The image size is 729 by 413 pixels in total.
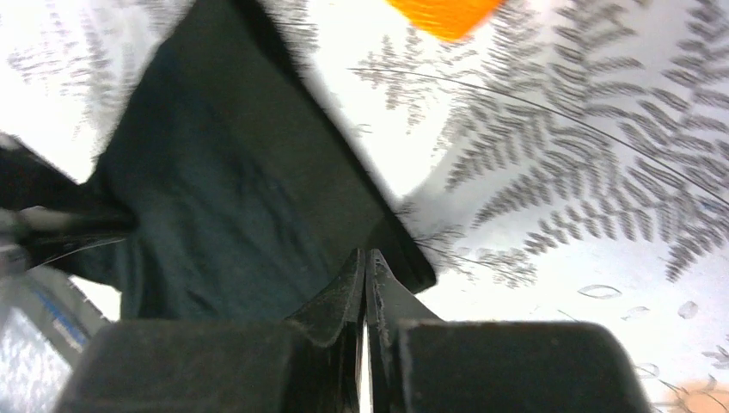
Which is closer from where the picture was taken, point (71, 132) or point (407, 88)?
point (407, 88)

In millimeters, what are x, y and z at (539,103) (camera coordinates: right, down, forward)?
(59, -37, 127)

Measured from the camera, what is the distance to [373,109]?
0.154 metres

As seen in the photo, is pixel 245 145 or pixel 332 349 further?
pixel 245 145

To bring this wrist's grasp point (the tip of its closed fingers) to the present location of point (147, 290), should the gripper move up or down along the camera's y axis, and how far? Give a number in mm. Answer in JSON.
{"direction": "down", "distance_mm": 35}

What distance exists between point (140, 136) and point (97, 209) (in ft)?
0.157

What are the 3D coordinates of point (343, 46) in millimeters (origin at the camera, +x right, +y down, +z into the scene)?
(-10, -67, 151)

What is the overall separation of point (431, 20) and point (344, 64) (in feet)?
0.190

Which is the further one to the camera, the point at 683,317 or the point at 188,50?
the point at 188,50

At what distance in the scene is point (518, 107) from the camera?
130mm

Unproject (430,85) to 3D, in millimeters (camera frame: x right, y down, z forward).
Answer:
(24, -47, 141)

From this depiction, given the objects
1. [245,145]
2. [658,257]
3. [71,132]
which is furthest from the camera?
[71,132]

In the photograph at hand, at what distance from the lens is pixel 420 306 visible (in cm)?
8.8

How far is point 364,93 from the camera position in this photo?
0.503 ft

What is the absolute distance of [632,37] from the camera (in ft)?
0.363

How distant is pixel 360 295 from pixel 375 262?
2.8 centimetres

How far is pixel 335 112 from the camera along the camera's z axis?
0.162 meters

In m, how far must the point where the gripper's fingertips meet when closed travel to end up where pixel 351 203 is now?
0.030

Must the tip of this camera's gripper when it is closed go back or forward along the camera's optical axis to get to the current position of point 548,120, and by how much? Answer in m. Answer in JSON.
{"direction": "back", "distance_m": 0.022}

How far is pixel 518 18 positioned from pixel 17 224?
0.223 meters

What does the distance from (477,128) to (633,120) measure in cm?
4.8

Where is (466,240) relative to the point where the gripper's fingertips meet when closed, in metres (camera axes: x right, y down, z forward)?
(0.041, -0.006, 0.004)

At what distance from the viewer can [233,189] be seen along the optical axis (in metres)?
0.195

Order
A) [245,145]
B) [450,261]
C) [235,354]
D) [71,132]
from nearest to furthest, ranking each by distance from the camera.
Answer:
[235,354], [450,261], [245,145], [71,132]

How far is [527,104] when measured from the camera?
12.8cm

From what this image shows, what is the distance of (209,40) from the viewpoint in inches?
6.72

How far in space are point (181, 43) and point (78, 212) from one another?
105mm
